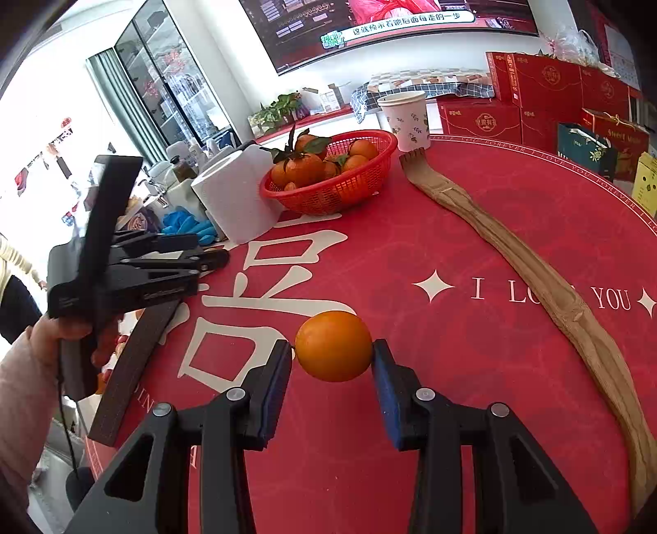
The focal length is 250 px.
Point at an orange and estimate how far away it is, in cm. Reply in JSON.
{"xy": [334, 341], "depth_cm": 10.2}
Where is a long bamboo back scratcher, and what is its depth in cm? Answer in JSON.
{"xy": [432, 184], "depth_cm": 23.3}
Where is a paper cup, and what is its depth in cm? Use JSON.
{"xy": [405, 110], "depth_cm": 26.9}
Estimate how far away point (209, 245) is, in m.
0.35
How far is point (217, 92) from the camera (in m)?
1.43
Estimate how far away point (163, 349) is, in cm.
22.9
